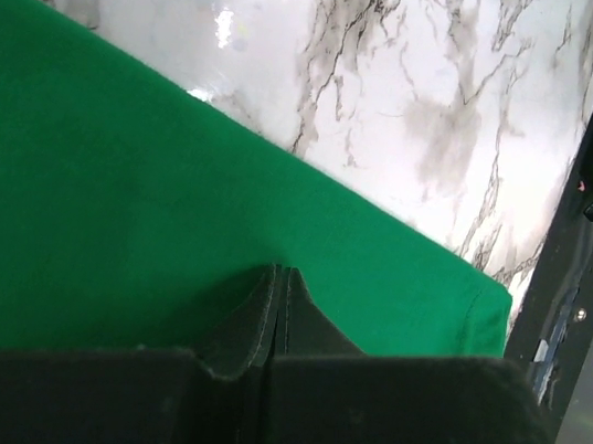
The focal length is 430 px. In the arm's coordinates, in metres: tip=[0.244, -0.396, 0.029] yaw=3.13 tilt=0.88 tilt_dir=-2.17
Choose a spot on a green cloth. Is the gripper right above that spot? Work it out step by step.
Green cloth: at (116, 211)
Spot straight below the gripper: (272, 271)
Gap right in the image ≈ -0.051 m
Gap up in the image ≈ 0.027 m
Image right, in the arm's axes = (cos(yaw), sin(yaw)) = (cos(3.13), sin(3.13)) = (-1.000, 0.012)
Image up, in the arm's axes = (-sin(yaw), cos(yaw)) = (-0.012, -1.000)
Move = gap right × image right + gap up × image up = -0.051 × (-1.000, 0.012) + 0.027 × (-0.012, -1.000) = (0.051, -0.028) m
New position = tip + move = (0.244, -0.396) + (0.051, -0.028) = (0.295, -0.424) m
Length of the move = √(0.051² + (-0.028)²) = 0.058 m
Lined up (within 0.02 m)? 0.058 ≥ 0.02, so no
